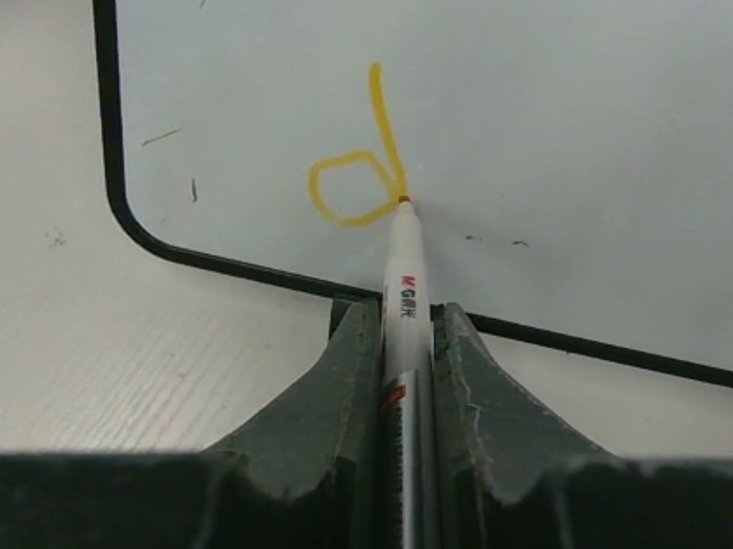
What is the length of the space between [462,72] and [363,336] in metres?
0.093

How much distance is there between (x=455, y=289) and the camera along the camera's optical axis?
0.737 ft

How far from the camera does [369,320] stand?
0.432ft

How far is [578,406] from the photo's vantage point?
0.789 feet

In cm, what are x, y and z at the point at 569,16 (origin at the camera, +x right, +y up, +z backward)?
(4.9, 6.2, -17.5)

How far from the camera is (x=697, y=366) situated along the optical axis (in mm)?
222

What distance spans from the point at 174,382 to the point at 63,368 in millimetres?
34

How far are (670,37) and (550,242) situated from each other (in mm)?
63

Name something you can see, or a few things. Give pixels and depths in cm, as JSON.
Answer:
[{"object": "marker", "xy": [403, 292], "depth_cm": 15.0}]

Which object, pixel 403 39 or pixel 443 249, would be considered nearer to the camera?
pixel 403 39

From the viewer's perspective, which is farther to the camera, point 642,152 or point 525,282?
point 525,282

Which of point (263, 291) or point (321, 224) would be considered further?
point (263, 291)

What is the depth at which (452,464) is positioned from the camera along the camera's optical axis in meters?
0.085

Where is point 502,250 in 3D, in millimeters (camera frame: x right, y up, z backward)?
(39, 7, -214)

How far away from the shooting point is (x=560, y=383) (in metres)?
0.243

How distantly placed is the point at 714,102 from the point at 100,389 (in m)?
0.195

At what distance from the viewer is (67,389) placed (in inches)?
9.48

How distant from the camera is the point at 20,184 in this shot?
0.261 metres
